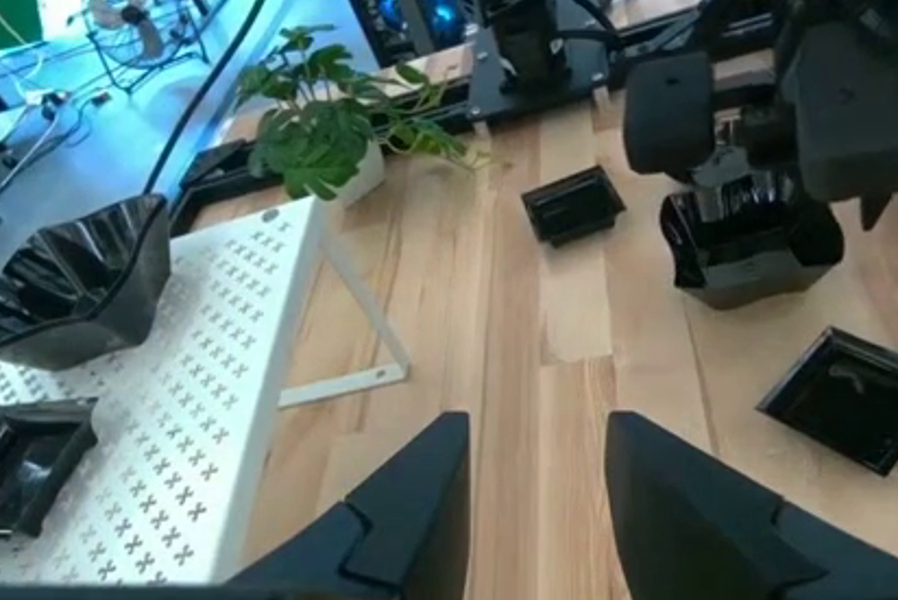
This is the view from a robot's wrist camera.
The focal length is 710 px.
if the hand moves 10 cm straight ahead, does it still fall short of the black plate at pixel (857, 396)
Return a boolean.
true
Right or left: which way to slide the gripper toward the black plate at pixel (857, 396)? Reply in plain English.
Right, as far as I can tell.
